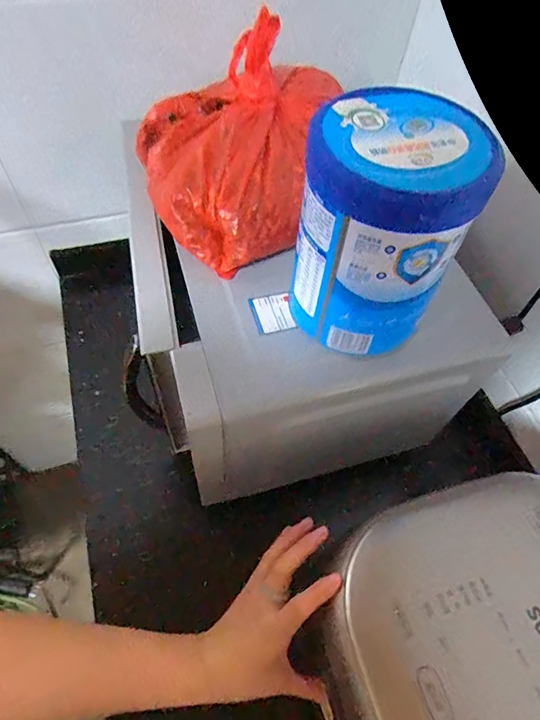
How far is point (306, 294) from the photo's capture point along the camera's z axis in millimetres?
387

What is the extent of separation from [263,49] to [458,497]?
1.501 ft

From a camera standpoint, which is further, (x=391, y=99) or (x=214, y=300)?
(x=214, y=300)

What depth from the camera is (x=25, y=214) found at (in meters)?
0.680

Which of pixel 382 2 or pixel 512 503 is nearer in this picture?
pixel 512 503

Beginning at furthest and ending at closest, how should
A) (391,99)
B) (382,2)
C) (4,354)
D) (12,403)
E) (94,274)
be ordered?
(12,403), (4,354), (94,274), (382,2), (391,99)

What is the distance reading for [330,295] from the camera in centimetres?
36.1

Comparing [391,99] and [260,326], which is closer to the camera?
[391,99]

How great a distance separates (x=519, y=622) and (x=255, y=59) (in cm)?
54.3

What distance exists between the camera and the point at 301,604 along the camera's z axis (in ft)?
1.206

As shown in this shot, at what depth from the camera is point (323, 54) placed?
0.632 metres

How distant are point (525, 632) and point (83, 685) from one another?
333 mm

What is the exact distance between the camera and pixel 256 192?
0.426 metres

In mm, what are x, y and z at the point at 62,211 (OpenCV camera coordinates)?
(-318, -227, 701)

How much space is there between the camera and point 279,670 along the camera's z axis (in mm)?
390

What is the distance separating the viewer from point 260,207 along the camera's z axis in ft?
1.388

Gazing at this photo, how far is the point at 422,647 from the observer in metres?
0.333

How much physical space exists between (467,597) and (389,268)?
259 mm

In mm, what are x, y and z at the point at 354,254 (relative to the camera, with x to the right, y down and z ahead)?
(58, -73, 317)

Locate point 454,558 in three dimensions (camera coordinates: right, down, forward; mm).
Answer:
(149, 161, 371)

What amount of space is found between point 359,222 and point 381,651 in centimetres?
30.5

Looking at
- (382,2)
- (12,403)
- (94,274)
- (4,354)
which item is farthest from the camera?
(12,403)

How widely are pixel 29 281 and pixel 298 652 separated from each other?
2.404 feet
